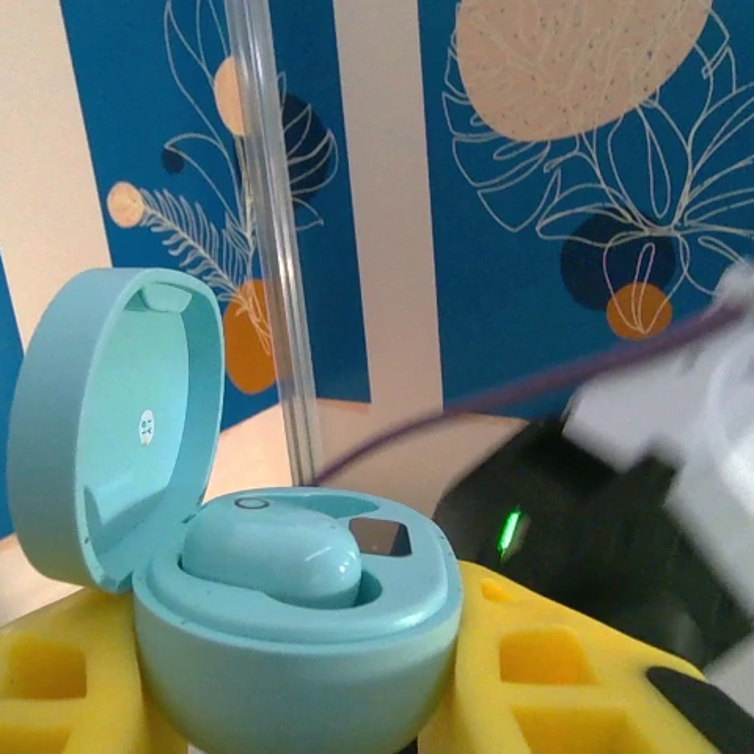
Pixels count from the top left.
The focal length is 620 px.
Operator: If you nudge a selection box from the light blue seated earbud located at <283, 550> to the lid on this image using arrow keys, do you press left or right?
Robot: Left
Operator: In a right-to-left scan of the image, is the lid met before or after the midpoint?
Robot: After
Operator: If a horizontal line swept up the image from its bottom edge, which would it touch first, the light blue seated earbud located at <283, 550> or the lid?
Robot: The light blue seated earbud
